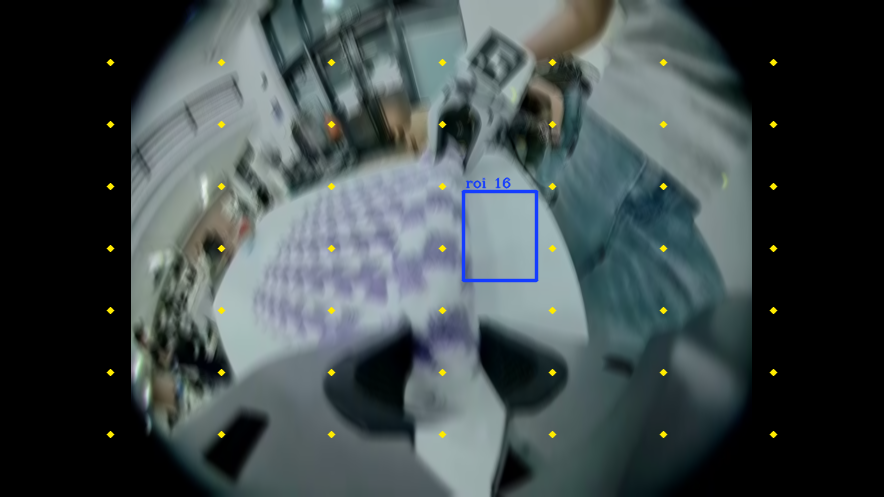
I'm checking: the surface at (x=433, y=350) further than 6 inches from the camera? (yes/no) No.
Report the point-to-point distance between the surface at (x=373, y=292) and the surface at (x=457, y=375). 4 inches.
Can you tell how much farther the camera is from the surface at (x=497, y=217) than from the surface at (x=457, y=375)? 3 inches.
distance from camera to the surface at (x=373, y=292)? 5 inches.
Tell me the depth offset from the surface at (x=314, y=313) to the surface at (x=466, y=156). 4 inches.
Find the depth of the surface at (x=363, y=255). 6 inches.
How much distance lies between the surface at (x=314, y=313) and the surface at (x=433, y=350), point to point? 5 inches.
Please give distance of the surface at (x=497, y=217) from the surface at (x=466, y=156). 5 inches.
